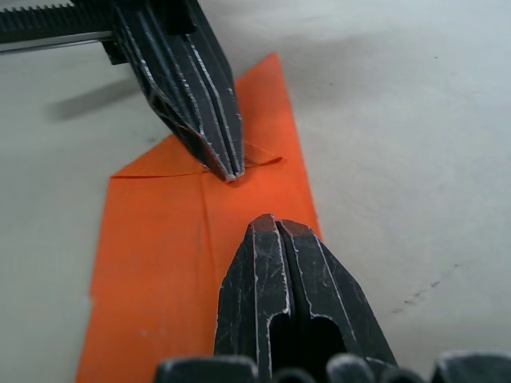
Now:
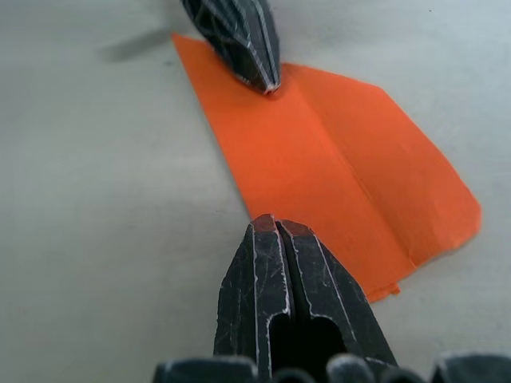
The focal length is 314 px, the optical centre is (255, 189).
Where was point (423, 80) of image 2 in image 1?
[445, 140]
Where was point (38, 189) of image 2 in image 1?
out of view
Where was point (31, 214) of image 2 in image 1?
out of view
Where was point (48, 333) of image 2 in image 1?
out of view
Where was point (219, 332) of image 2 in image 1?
on the gripper
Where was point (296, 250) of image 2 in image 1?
on the gripper
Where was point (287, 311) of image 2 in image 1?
on the gripper
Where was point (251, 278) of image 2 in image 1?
on the gripper
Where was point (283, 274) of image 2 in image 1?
on the gripper
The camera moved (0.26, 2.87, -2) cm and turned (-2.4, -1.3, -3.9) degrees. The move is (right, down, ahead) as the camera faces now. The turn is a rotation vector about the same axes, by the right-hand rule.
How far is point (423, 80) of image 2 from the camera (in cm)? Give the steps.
Same point in image 1: (445, 140)
Lens distortion: small
Corrected for the turn = (445, 140) rotated by (2.4, 1.3, 3.9) degrees = (460, 139)
Parallax in y = 139 - 80 = 59 px
Pixels from centre = 139 - 189 = -50 px
Depth = (focal length × move down - pixels from centre × move ahead) / parallax = (314 × 2.87 - (-50) × (-2)) / 59 = (901.18 - 100) / 59 = 801.18 / 59 = 13.6 cm
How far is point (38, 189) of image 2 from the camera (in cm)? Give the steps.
Same point in image 1: out of view, so can't triangulate
Depth ≈ 10.3 cm
